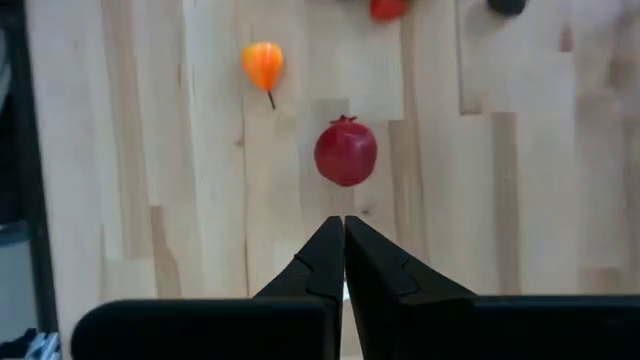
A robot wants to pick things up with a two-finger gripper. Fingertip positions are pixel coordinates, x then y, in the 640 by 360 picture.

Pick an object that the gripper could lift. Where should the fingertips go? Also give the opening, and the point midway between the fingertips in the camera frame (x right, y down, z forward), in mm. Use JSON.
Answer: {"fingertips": [[244, 90], [294, 46]], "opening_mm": 53, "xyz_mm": [-38, -88, 260]}

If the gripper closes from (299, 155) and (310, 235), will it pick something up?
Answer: No

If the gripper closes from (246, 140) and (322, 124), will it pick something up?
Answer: No

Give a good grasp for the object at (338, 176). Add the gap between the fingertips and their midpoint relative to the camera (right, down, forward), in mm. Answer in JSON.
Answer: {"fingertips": [[306, 137], [385, 172]], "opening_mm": 68, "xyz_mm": [23, -19, 256]}

